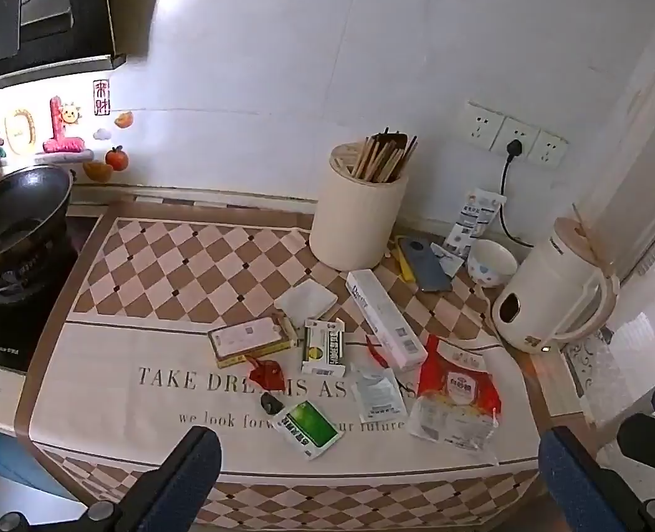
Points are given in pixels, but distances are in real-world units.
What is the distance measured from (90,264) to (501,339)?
0.640 metres

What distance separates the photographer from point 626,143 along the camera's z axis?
1.867 feet

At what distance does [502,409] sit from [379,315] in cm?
21.0

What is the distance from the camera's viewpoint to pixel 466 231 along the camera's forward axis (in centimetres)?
68.2

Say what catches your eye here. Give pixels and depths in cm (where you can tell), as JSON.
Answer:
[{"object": "yellow-edged carton", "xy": [252, 342], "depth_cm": 43.5}, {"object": "green-and-white medicine box", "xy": [325, 353], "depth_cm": 45.2}, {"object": "green-and-white sachet", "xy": [311, 430], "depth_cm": 37.5}, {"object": "large red-and-clear plastic bag", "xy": [455, 405]}, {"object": "small white packet", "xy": [380, 399], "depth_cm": 42.0}, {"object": "checked cloth", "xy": [177, 268], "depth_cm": 50.6}]

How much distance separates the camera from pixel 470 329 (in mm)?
550

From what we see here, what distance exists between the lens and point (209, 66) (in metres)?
0.521

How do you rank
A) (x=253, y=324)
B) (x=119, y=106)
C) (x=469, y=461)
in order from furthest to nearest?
(x=119, y=106)
(x=253, y=324)
(x=469, y=461)

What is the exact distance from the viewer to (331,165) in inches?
21.61

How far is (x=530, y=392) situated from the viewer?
0.467m

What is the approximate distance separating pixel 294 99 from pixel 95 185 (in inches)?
16.22

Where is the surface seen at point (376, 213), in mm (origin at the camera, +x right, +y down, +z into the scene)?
(72, -78, 562)

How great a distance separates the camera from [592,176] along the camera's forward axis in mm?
638

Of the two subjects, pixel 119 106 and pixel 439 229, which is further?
pixel 439 229

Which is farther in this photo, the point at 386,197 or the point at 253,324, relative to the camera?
the point at 386,197

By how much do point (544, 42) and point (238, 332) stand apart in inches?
25.14

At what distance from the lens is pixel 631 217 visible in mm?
608

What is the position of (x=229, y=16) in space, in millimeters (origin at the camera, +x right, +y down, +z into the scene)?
(-155, -373, 465)
